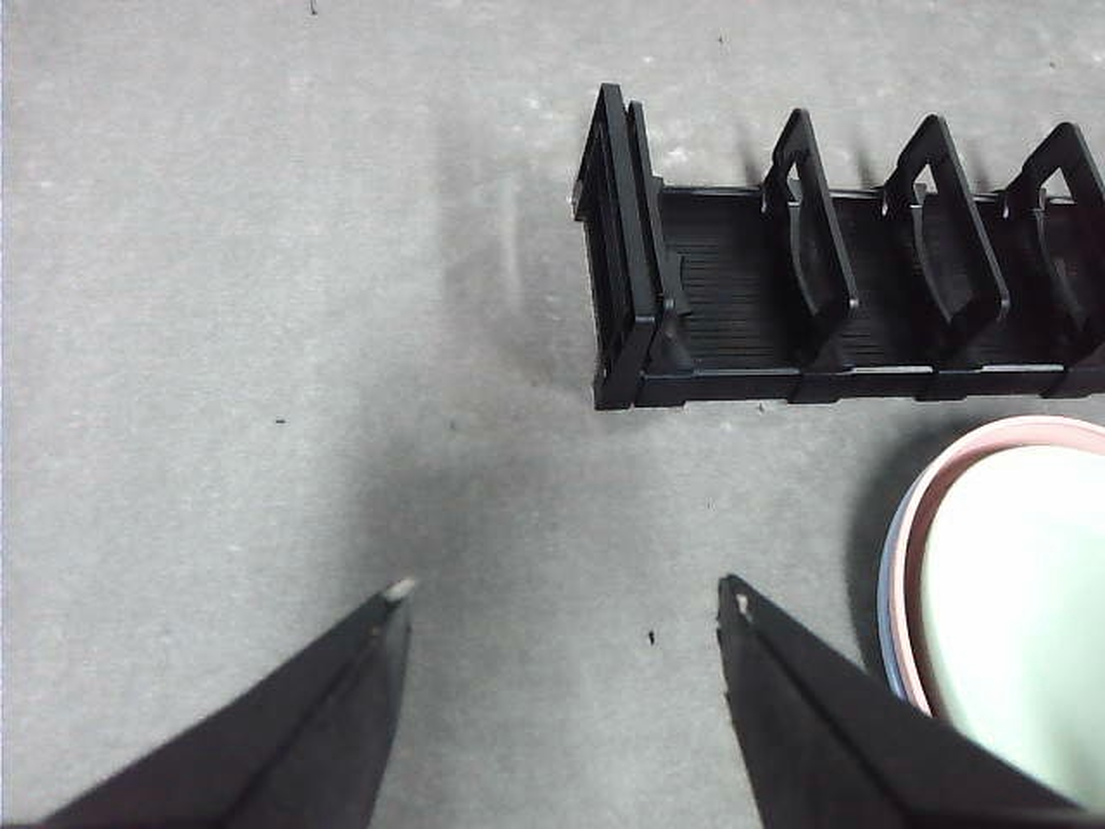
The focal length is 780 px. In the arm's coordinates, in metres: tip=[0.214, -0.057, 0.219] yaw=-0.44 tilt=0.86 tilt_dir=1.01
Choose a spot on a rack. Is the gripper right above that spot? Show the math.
Rack: at (831, 329)
Going straight down, the gripper lands at: (496, 744)
Offset right in the image ≈ 0.133 m
Offset up in the image ≈ 0.157 m
Image right, in the arm's axes = (cos(yaw), sin(yaw)) = (cos(-0.44), sin(-0.44)) = (0.905, -0.426)
Image up, in the arm's axes = (-sin(yaw), cos(yaw)) = (0.426, 0.905)
Move = offset right × image right + offset up × image up = 0.133 × (0.905, -0.426) + 0.157 × (0.426, 0.905) = (0.187, 0.085) m
New position = tip + move = (0.214, -0.057) + (0.187, 0.085) = (0.401, 0.028) m
Distance to move = √(0.187² + 0.085²) = 0.205 m
Lined up (within 0.02 m)? 0.205 ≥ 0.02, so no
